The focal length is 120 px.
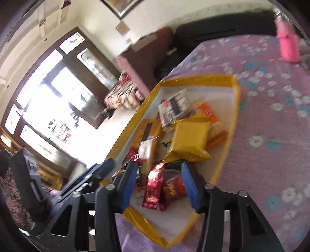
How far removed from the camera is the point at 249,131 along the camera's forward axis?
156mm

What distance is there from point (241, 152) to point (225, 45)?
0.50 metres

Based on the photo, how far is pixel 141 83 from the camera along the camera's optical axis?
1.31m

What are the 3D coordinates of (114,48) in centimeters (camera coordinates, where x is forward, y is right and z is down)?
(224.0, -108.1, -208.6)

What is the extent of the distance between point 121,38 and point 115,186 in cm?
284.1

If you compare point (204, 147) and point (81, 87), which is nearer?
point (204, 147)

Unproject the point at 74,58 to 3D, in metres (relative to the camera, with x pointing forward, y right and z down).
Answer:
(1.975, -2.116, -1.886)

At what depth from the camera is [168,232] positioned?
13.3 cm

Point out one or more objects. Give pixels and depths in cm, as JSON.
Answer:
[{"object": "dark red wafer packet", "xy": [154, 186], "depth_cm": 16.1}]

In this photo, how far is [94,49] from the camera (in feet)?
7.42

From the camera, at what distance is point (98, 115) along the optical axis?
2834 millimetres

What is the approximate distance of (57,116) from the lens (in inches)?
81.25

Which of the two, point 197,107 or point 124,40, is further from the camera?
point 124,40

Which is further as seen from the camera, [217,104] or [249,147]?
[217,104]

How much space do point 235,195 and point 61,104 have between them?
3.21m

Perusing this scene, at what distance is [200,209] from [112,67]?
3.55 meters

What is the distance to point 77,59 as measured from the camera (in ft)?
6.76

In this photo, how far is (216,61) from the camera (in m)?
0.32
